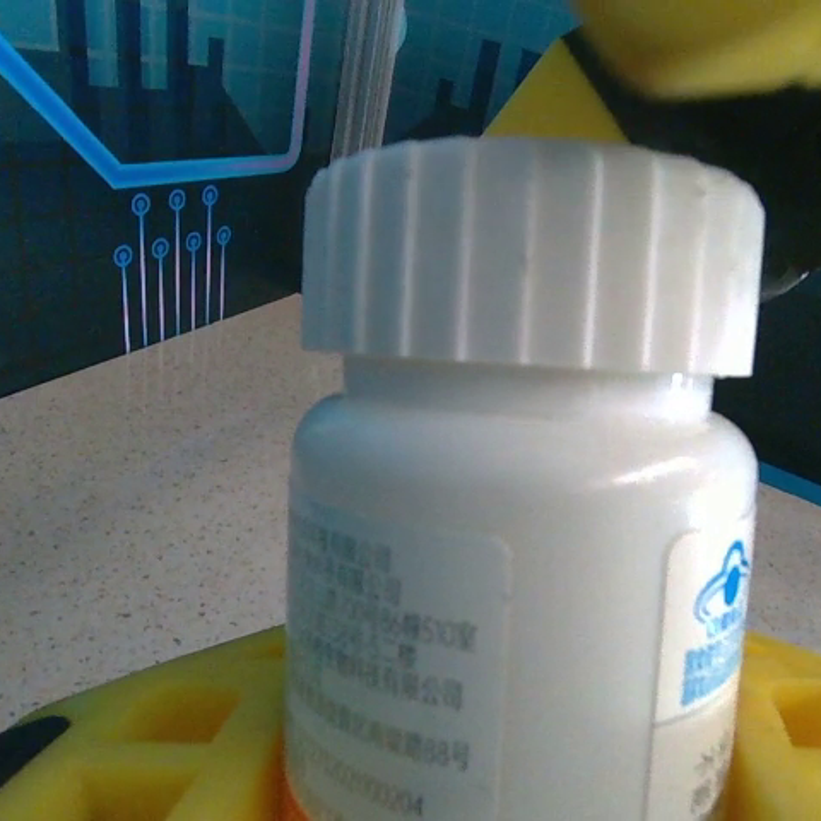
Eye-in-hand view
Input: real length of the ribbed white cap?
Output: 4.3 cm
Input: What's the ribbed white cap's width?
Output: 1.5 cm
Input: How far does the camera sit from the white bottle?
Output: 4.6 cm
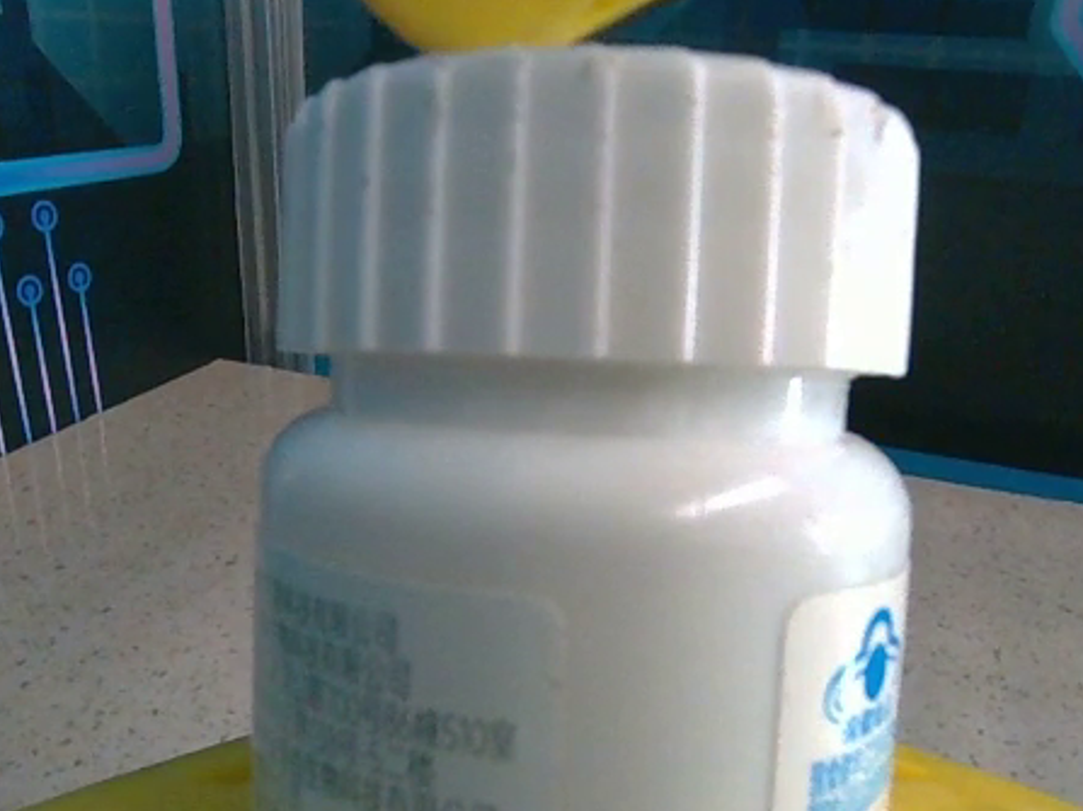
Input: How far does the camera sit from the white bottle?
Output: 4.5 cm
